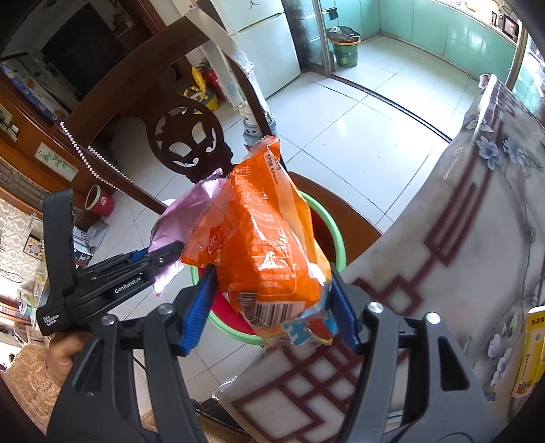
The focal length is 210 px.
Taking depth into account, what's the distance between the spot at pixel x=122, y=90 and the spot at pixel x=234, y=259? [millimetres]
It comes to 419 mm.
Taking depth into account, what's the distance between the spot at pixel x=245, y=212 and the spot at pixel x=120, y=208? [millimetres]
It comes to 1932 mm.
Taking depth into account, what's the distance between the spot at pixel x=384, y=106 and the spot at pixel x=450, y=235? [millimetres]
It comes to 1364 mm.
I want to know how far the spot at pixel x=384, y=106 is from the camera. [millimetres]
Somewhere near 1146 mm.
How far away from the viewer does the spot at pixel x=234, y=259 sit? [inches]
The spot at pixel x=234, y=259 sits about 4.1 in away.
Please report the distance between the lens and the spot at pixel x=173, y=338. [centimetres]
6.2 cm, roughly.
